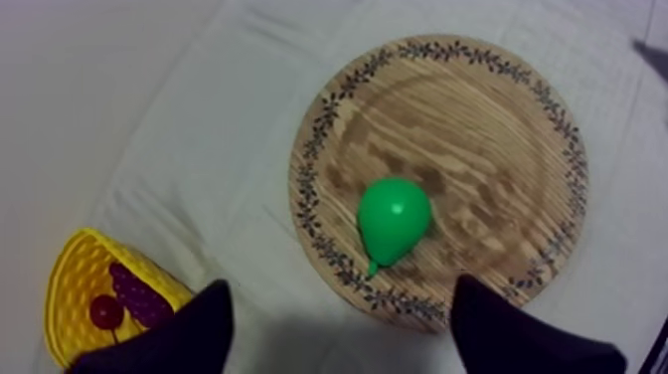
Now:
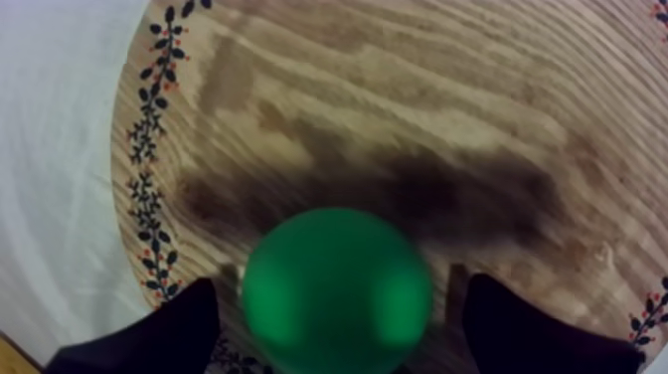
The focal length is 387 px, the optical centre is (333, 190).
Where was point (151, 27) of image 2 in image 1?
[322, 99]
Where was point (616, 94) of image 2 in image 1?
[522, 153]
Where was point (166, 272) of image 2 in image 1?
[310, 209]
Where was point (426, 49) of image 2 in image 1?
[441, 130]
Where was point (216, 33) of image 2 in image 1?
[353, 109]
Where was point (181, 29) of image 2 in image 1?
[338, 104]
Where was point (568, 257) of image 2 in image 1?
[495, 222]
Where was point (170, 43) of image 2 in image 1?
[332, 109]
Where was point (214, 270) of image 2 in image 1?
[337, 211]
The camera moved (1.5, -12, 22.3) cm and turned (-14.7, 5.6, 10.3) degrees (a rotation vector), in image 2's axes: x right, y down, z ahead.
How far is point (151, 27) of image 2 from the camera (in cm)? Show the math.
In image 1: (322, 99)
Lens distortion: too large to triangulate
Depth ≈ 17.9 cm
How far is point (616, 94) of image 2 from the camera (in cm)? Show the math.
In image 1: (522, 153)
Lens distortion: too large to triangulate
Depth ≈ 13.8 cm
